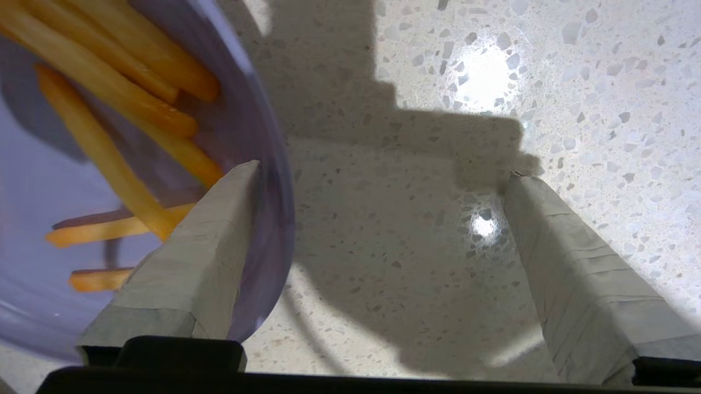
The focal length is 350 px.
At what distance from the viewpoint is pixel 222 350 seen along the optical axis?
6.0 centimetres

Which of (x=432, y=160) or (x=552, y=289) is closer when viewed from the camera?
(x=552, y=289)

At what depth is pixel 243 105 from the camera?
11.6 cm

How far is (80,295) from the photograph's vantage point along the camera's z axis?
170 mm

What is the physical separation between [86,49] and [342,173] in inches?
3.53

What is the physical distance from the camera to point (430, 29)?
0.10 meters

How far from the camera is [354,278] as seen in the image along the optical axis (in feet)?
0.51

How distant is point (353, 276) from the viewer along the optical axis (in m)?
0.16

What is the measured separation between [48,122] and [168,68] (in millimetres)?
61

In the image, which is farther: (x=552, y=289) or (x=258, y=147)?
(x=258, y=147)

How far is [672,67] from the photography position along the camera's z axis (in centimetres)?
10.2

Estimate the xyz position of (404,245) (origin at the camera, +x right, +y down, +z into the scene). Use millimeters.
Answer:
(22, 20, 144)

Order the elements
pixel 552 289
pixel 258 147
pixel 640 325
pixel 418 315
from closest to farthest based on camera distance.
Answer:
pixel 640 325
pixel 552 289
pixel 258 147
pixel 418 315

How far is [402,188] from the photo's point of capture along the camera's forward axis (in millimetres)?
132

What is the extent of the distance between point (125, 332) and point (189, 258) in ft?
0.07

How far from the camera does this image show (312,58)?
0.372 ft

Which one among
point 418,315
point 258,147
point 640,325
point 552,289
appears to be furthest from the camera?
point 418,315

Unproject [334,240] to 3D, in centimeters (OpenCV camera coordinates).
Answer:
(-0.7, 1.8, 14.7)

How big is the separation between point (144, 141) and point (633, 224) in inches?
7.08

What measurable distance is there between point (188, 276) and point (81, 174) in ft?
0.33

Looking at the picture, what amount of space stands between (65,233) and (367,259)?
0.435 ft

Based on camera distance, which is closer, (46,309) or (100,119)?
(100,119)

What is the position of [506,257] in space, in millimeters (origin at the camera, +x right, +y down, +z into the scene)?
(62, 24, 141)
